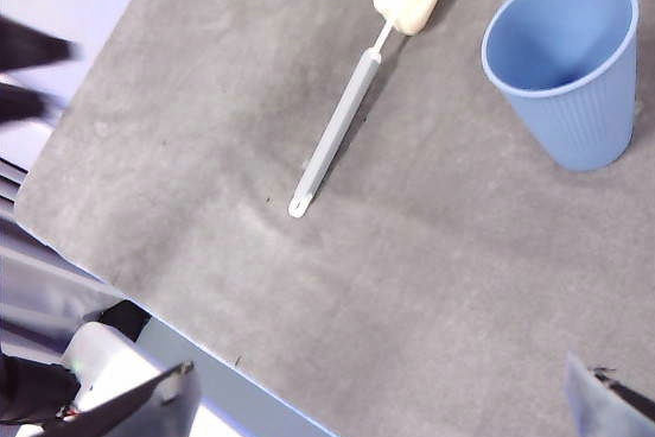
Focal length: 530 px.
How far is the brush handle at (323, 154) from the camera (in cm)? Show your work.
True span ≈ 16.6 cm
Edges: (293, 215), (375, 50)
Span in the image = √((375 − 293)² + (215 − 50)²) = 184 px
Distance from the camera = focal length × true span ÷ span in the image = 530 × 16.6 ÷ 184 = 47.8 cm
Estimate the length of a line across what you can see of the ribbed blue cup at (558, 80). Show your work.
True span ≈ 8.1 cm
Edges: (490, 80), (635, 80)
Span in the image = 635 − 490 = 145 px
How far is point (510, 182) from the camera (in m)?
0.40
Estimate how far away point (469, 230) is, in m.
0.40
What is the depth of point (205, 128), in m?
0.60
